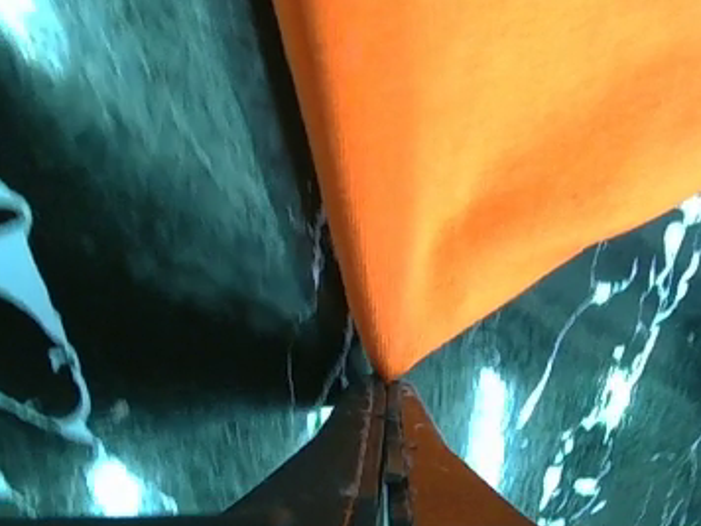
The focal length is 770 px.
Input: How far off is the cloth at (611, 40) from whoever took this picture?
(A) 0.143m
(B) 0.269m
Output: (A)
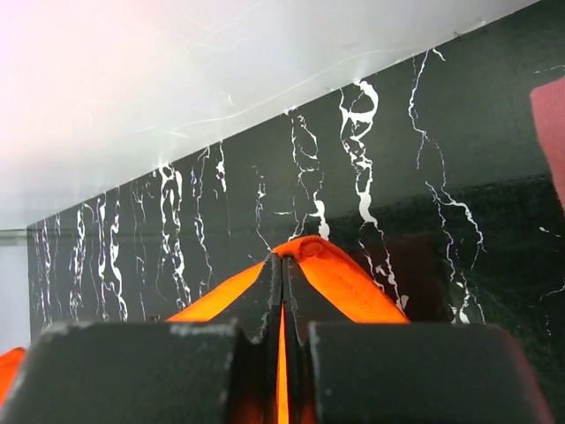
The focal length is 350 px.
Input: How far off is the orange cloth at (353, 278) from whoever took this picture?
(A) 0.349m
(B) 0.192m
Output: (B)
